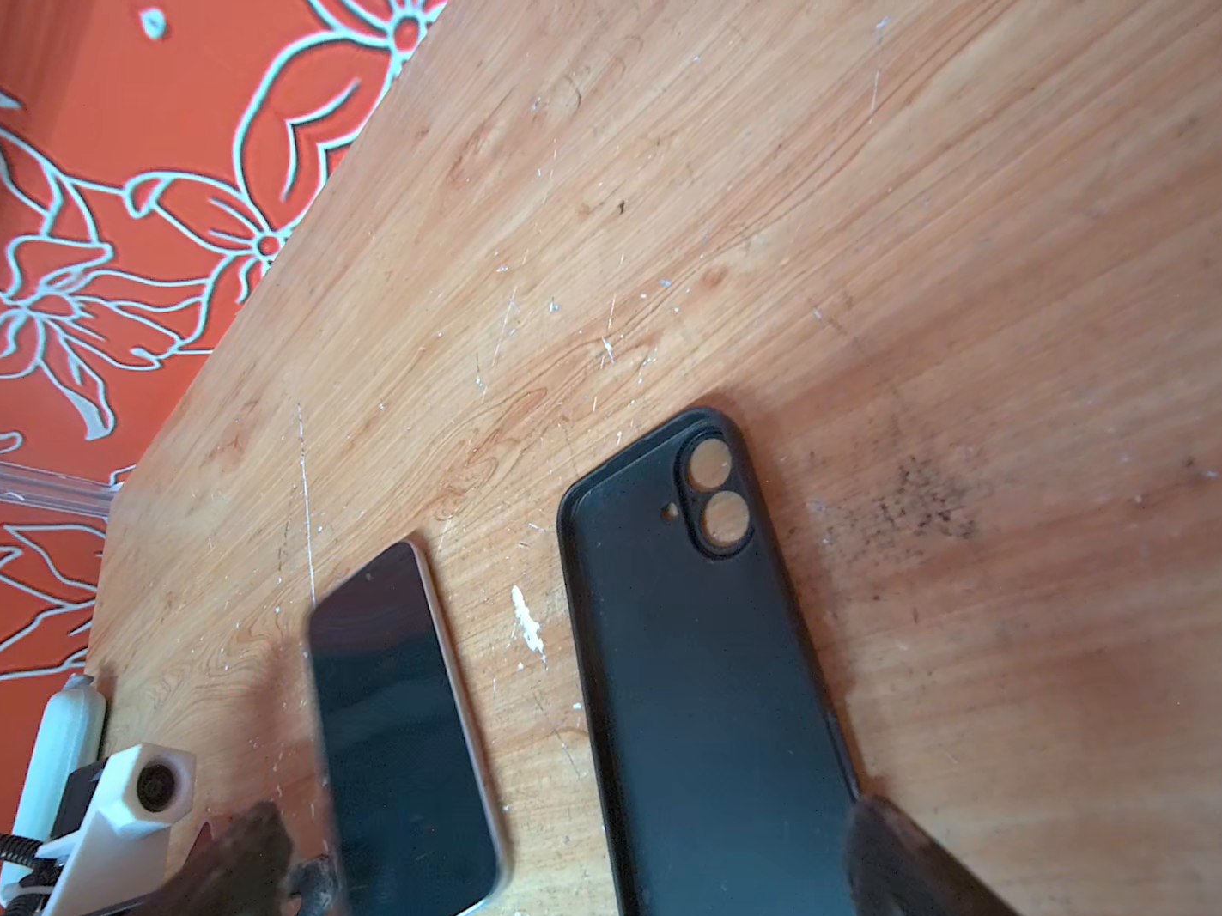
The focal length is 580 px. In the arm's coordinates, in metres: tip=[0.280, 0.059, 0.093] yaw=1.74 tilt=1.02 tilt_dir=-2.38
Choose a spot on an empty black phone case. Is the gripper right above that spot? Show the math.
Empty black phone case: pixel (711, 730)
Going straight down, the gripper lands at: (771, 790)
Gap right in the image ≈ -0.016 m
Gap up in the image ≈ 0.014 m
Image right, in the arm's axes = (cos(yaw), sin(yaw)) = (cos(1.74), sin(1.74)) = (-0.168, 0.986)
Image up, in the arm's axes = (-sin(yaw), cos(yaw)) = (-0.986, -0.168)
Move = gap right × image right + gap up × image up = -0.016 × (-0.168, 0.986) + 0.014 × (-0.986, -0.168) = (-0.011, -0.018) m
Goal = tip + move = (0.280, 0.059) + (-0.011, -0.018) = (0.269, 0.041) m
Length of the move = √((-0.011)² + (-0.018)²) = 0.021 m
Lined up (within 0.02 m)? 0.021 ≥ 0.02, so no
